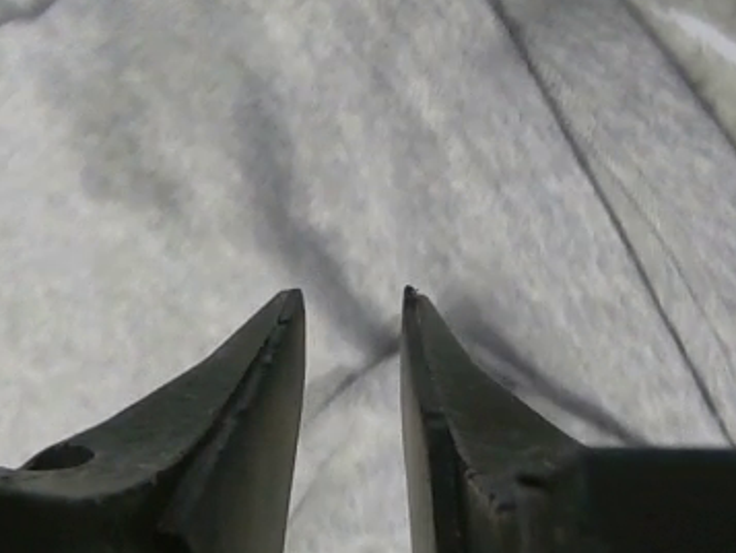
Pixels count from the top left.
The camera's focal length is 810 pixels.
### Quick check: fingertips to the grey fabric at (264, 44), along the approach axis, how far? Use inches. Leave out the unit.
2.9

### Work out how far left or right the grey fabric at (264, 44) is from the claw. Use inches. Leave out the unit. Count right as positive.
-0.9

